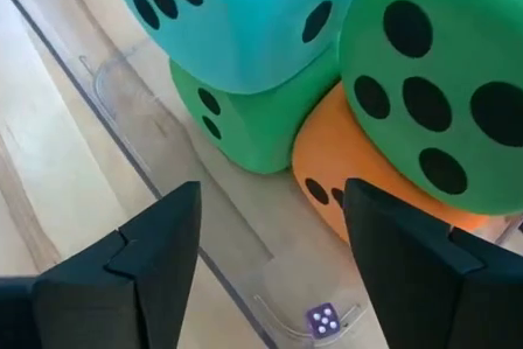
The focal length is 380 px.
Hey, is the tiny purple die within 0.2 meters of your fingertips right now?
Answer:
yes
